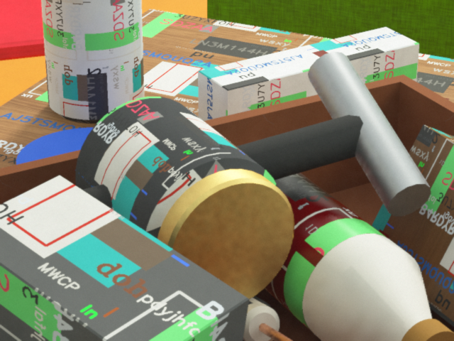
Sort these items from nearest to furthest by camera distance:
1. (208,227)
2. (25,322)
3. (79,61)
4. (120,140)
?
1. (25,322)
2. (208,227)
3. (120,140)
4. (79,61)

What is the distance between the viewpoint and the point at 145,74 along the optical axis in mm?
1075

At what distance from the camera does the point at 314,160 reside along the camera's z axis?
729mm

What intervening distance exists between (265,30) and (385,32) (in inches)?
5.90

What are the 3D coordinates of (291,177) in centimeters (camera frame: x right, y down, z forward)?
(3.8, 0.4, 75.6)

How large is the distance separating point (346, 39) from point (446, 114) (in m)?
0.221

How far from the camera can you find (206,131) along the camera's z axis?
70.3 cm

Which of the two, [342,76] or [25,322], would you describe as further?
[342,76]

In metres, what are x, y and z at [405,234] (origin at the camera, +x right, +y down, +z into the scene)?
(0.104, 0.037, 0.747)

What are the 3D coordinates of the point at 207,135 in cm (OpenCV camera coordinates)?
(-1.1, -1.9, 69.7)

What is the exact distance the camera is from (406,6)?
4.154 ft

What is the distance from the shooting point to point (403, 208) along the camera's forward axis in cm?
72.0

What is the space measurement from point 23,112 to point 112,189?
1.083 feet

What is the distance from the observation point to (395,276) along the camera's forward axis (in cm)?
67.3

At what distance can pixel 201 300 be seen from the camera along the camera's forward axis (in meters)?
0.550

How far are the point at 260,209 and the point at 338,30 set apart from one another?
66.7cm

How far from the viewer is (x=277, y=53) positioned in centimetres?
101.0

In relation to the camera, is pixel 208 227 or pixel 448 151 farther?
pixel 448 151

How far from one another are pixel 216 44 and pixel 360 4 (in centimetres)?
21.5

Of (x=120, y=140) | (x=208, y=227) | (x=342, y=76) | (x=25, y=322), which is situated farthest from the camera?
(x=342, y=76)

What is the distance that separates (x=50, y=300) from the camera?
0.540 meters

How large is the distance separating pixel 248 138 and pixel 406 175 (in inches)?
5.71

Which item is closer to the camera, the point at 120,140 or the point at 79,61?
the point at 120,140
